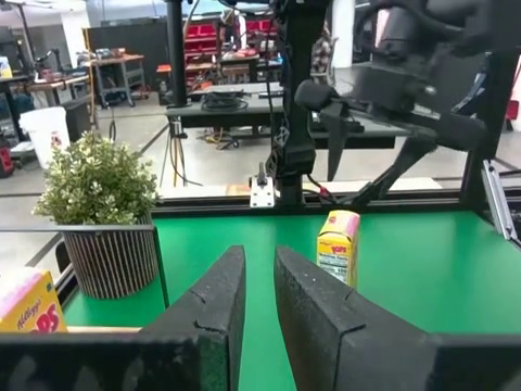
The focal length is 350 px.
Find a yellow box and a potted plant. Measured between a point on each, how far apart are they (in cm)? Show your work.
Yellow box: at (339, 235), depth: about 41.6 cm
Potted plant: at (100, 193), depth: about 46.4 cm
Difference in the image plane: about 30.4 cm
Depth difference = 46.4 - 41.6 = 4.8 cm
Distance = sqrt(difference in the image plane^2 + depth difference^2) = sqrt(30.4^2 + 4.8^2) = 30.8 cm
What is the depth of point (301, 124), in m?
0.650
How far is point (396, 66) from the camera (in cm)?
35.3
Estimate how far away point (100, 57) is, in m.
5.176
